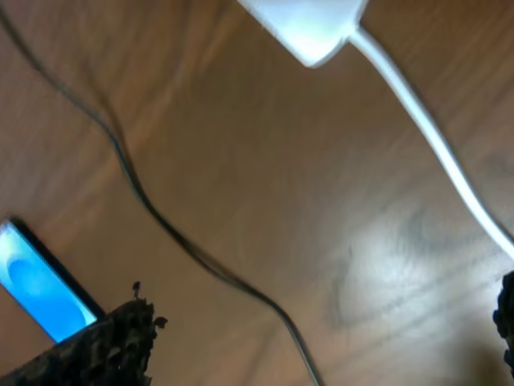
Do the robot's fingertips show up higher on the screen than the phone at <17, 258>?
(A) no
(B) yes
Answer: A
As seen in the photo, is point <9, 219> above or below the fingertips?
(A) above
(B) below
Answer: A
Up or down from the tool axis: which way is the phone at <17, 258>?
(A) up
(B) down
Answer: B
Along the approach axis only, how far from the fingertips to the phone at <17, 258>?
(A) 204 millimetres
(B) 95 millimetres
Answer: A
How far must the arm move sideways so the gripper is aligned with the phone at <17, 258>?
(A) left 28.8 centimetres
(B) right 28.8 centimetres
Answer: A
